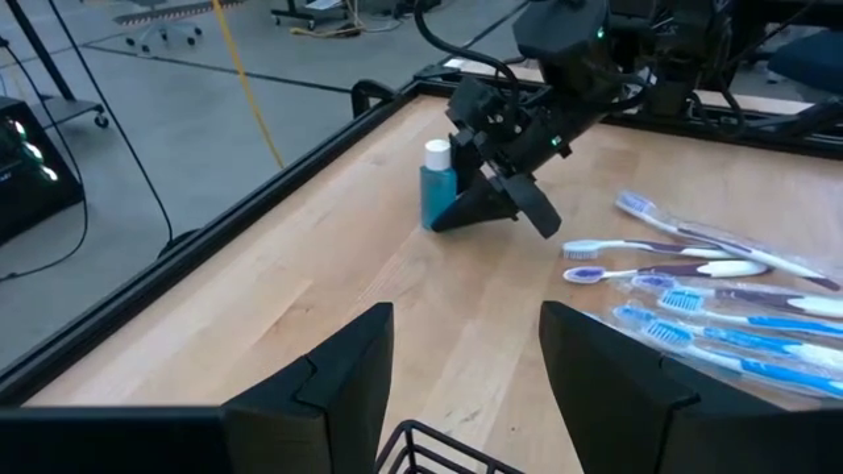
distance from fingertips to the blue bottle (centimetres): 27.6
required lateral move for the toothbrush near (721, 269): right
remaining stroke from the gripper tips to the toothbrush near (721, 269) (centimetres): 23.3
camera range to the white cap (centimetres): 37.2
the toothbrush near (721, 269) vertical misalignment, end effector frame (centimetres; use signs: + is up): -8.9
